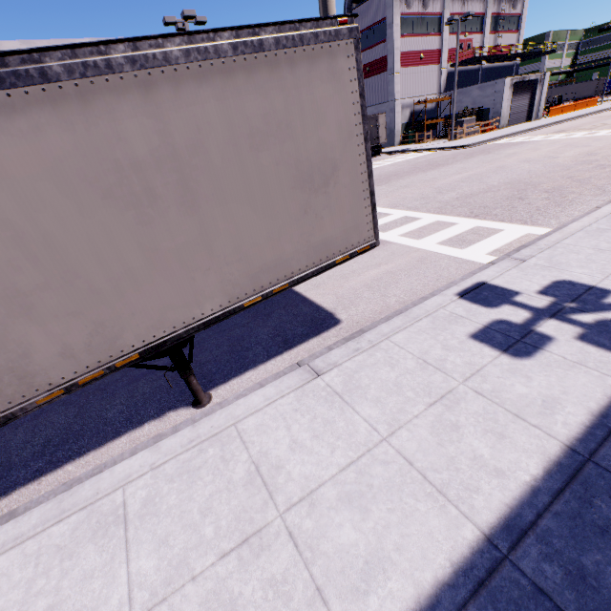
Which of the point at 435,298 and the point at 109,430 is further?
the point at 435,298

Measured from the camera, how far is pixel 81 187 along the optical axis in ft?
9.18

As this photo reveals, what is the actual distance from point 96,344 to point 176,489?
1741 mm

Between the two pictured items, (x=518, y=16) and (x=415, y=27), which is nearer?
(x=415, y=27)

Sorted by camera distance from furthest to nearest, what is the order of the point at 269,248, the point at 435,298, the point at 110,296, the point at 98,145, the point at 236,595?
1. the point at 435,298
2. the point at 269,248
3. the point at 110,296
4. the point at 98,145
5. the point at 236,595

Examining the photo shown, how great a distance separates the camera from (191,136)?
310 cm

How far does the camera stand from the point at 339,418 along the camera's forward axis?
354 centimetres

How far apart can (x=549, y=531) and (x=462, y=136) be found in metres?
38.5

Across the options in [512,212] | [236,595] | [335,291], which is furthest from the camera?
[512,212]

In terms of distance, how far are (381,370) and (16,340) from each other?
401 cm

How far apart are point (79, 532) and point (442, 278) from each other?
6930 mm

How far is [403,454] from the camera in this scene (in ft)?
9.95

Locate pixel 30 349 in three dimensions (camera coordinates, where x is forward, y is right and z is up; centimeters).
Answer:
(302, -272, -44)

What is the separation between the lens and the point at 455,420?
3271mm

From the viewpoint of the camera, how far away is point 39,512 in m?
3.10

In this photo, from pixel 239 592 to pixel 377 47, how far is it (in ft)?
153

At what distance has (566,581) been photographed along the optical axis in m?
2.07

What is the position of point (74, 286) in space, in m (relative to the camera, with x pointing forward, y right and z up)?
(3.03, -2.29, 0.18)

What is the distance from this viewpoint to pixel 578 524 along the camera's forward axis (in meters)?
2.33

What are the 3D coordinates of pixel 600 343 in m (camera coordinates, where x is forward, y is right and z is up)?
(3.90, 3.78, -0.48)

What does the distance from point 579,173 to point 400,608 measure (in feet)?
55.6

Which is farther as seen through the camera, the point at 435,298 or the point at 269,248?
the point at 435,298

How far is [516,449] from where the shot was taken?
2.90 meters
